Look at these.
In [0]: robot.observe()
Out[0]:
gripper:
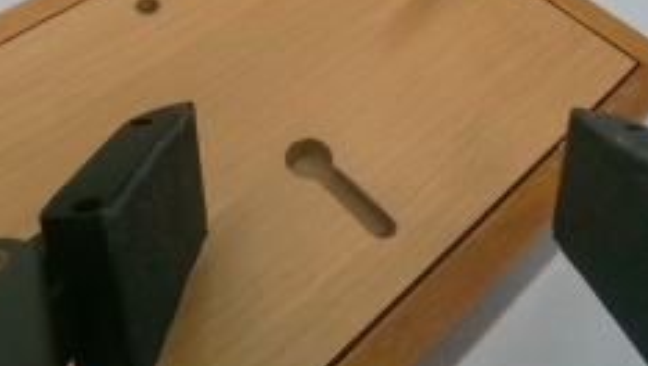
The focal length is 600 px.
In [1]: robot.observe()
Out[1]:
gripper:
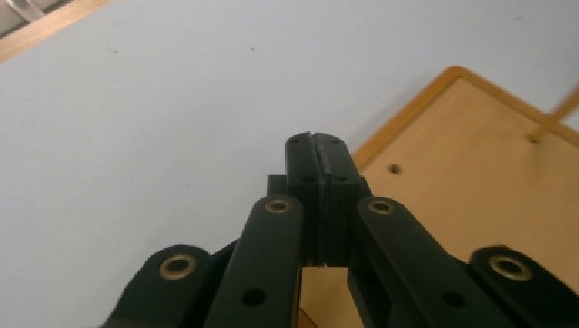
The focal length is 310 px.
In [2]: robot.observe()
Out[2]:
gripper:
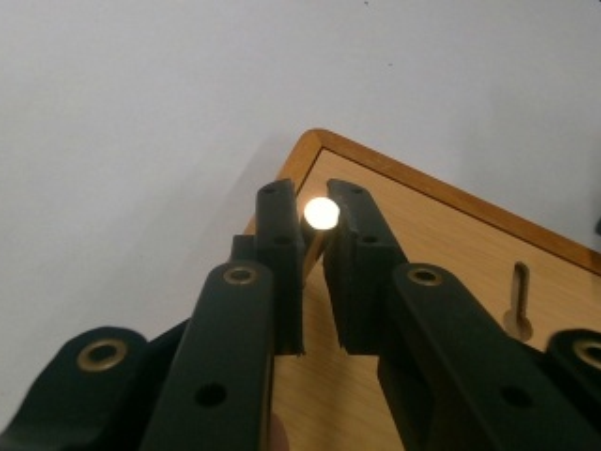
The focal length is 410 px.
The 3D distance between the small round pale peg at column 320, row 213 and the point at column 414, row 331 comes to 38 millimeters.
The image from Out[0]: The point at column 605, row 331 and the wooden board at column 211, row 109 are 106 millimeters apart.
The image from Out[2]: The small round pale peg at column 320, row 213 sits 92 millimeters from the camera.
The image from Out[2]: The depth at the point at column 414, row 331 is 62 millimeters.
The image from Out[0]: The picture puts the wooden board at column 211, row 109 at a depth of 155 millimeters.
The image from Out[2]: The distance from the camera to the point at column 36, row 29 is 155 millimeters.
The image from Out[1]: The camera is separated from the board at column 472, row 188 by 167 millimeters.
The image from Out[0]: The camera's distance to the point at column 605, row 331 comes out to 129 millimeters.
